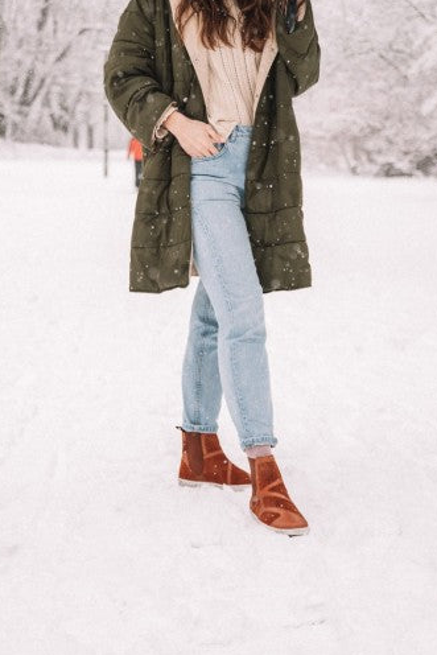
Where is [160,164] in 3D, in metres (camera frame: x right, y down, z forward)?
(-0.20, -0.56, 2.97)

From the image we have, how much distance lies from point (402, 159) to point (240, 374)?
2710cm

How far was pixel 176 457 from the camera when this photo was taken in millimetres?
3731

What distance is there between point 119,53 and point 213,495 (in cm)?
164

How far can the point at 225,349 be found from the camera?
121 inches

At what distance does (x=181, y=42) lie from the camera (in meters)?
2.89

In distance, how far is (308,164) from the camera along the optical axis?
37835mm

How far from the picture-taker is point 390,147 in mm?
30157

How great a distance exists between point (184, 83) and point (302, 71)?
1.38 ft

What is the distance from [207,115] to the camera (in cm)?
295

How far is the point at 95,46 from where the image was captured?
106ft

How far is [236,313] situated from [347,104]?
94.5 ft

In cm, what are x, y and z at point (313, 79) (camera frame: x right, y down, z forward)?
(33, -87, 302)

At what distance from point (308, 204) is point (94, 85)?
21.3 meters

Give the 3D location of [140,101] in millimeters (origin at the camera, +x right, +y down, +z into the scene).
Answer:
(-259, -755, 2850)

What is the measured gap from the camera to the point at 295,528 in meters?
2.96

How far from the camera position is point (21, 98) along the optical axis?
107ft
